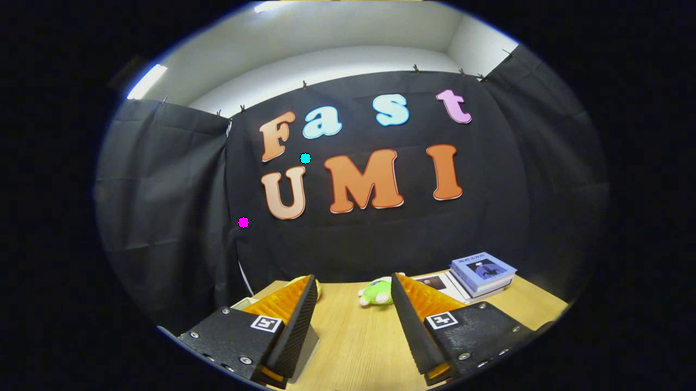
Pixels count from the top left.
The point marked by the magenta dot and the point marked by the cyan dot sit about 631mm from each other.
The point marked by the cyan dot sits 934mm from the camera.
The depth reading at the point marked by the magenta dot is 1015mm.
